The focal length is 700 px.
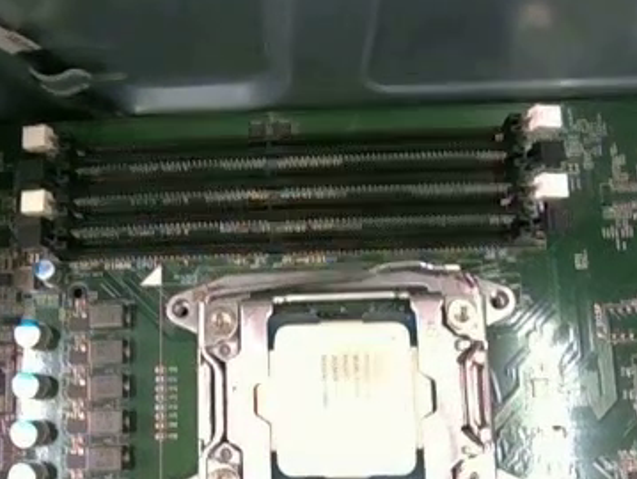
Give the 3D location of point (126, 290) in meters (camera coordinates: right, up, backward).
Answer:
(-0.058, -0.015, -0.209)

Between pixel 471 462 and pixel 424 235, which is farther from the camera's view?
pixel 424 235

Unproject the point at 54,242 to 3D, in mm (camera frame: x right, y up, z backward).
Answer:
(-77, -1, -199)

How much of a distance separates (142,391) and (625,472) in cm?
14.0

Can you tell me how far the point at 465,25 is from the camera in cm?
19.1

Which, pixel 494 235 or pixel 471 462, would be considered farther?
pixel 494 235

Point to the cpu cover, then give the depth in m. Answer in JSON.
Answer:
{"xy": [235, 405], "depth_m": 0.196}

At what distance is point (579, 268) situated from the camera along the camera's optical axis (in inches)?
8.52

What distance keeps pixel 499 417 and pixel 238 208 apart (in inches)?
3.86

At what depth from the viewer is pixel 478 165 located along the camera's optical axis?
219 millimetres

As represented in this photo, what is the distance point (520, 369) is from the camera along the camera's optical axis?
207 millimetres

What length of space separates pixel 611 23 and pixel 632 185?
0.173 ft

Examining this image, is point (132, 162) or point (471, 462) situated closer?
point (471, 462)

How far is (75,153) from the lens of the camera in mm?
213

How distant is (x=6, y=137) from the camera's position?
0.220 meters

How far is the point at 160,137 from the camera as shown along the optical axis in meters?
0.222

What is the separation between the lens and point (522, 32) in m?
0.196

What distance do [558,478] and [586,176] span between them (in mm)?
91
